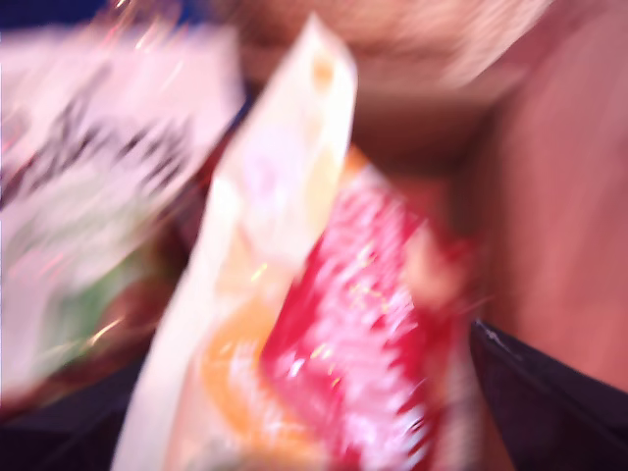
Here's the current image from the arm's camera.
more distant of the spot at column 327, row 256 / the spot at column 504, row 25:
The spot at column 504, row 25
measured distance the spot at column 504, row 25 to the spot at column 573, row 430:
18.8cm
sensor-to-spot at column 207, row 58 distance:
15.9cm
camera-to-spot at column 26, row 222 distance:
13.2cm
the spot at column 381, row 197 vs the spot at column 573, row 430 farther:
The spot at column 381, row 197
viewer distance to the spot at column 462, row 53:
21.9cm
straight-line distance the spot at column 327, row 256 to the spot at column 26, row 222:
9.3cm
